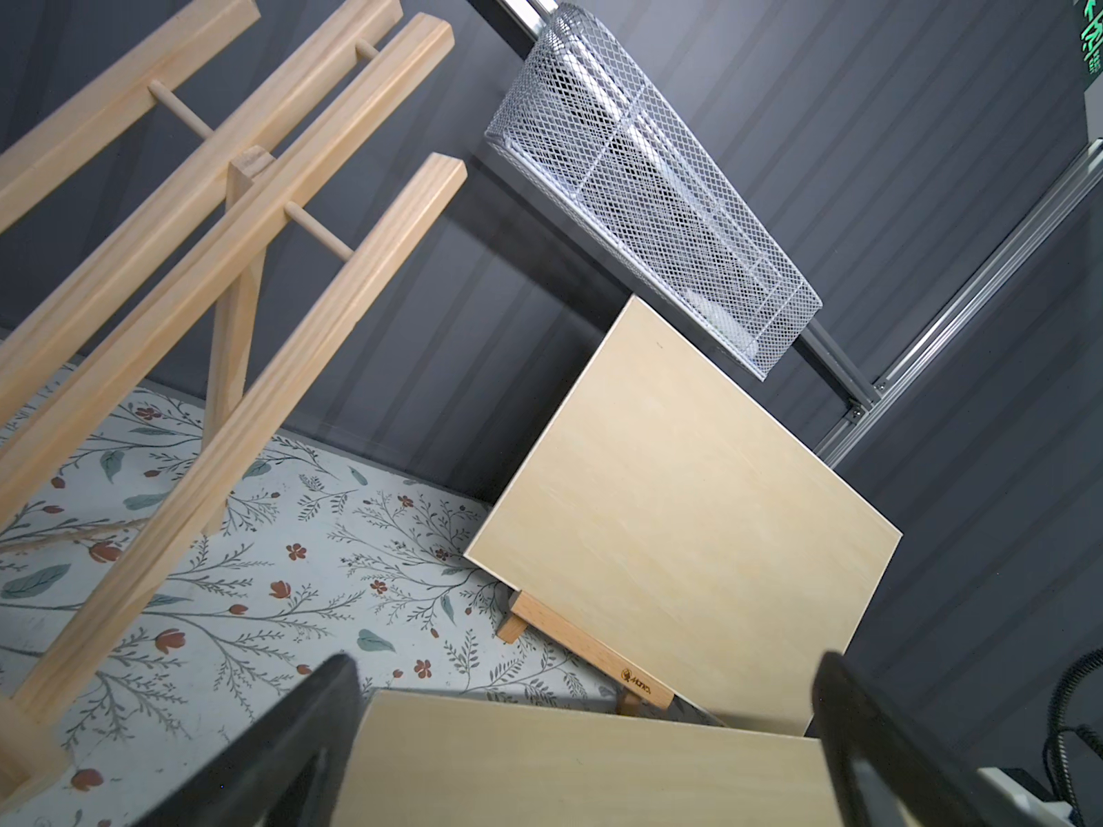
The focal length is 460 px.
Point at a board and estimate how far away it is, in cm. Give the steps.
Pixel: (673, 524)
Opposite edges: (623, 657), (777, 422)
Size in pixels = sqrt((777 - 623)^2 + (657 - 422)^2) = 281 px
True size ≈ 29.3 cm
Distance from the camera = focal length * true size / size in pixels = 460 * 29.3 / 281 = 48.0 cm
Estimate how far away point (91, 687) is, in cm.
25.1
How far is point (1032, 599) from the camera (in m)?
0.609
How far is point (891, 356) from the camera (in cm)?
81.2
